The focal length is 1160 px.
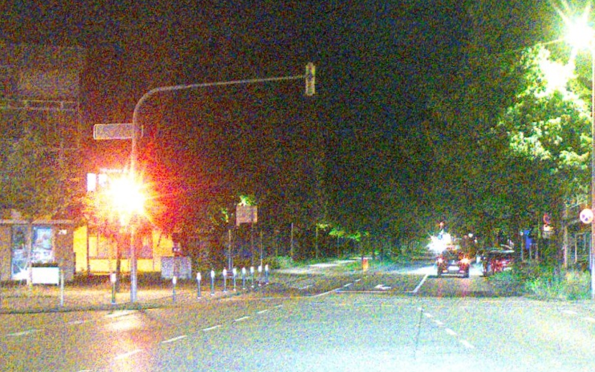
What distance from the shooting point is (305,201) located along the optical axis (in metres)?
70.2

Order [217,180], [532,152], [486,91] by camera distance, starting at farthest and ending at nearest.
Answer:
[217,180] > [486,91] > [532,152]

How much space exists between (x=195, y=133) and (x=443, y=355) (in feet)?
140

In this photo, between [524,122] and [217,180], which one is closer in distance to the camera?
[524,122]

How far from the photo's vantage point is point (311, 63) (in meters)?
33.8

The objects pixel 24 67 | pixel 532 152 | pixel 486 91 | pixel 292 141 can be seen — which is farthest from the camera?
pixel 292 141

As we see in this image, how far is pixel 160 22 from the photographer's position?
2432 inches

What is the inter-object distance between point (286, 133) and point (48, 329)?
148 ft

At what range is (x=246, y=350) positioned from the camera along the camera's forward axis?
17.2 meters

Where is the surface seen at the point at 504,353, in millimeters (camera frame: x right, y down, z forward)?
(3093, 2389, 17042)

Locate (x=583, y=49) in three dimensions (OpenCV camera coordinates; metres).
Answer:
(9.75, -4.48, 39.13)

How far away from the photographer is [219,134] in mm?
58150

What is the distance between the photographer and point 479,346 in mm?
18416

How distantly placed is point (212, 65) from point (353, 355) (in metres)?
44.4

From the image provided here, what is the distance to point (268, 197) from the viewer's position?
221ft

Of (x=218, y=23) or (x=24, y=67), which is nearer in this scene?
(x=24, y=67)

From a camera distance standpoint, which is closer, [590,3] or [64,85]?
[590,3]

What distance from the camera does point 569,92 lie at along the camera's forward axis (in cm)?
4131

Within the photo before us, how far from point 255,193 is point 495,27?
22565mm

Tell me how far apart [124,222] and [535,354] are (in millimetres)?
26011

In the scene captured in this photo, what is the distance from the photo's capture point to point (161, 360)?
15.8 m

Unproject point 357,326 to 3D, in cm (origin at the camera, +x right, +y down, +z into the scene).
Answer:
(121, 271, 2341)

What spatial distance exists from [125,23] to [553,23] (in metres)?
28.0
